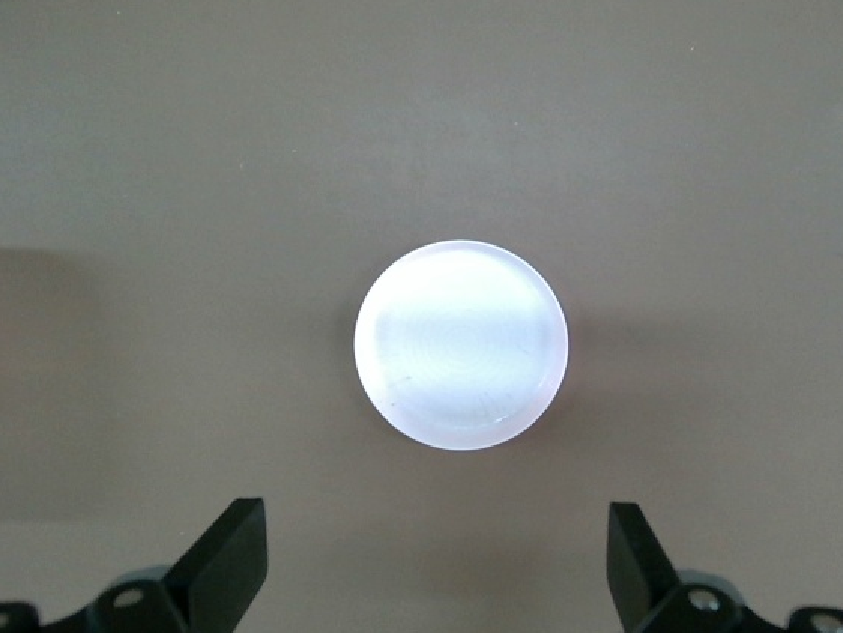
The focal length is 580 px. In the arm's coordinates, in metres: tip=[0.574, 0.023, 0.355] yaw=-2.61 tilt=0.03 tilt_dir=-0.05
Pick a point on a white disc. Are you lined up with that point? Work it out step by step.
White disc: at (459, 333)
Going straight down, the gripper lands at: (475, 332)
Offset right in the image: about -0.014 m
Offset up in the image: about -0.001 m
Image right, in the arm's axes = (cos(yaw), sin(yaw)) = (cos(-2.61), sin(-2.61)) = (-0.862, -0.507)
Image up, in the arm's axes = (-sin(yaw), cos(yaw)) = (0.507, -0.862)
Move = offset right * image right + offset up * image up = -0.014 * (-0.862, -0.507) + (-0.001) * (0.507, -0.862) = (0.012, 0.008) m
Goal = tip + move = (0.574, 0.023) + (0.012, 0.008) = (0.586, 0.031) m
Distance to move = sqrt(0.012^2 + 0.008^2) = 0.014 m
Lined up (within 0.02 m)? 0.014 < 0.02, so yes
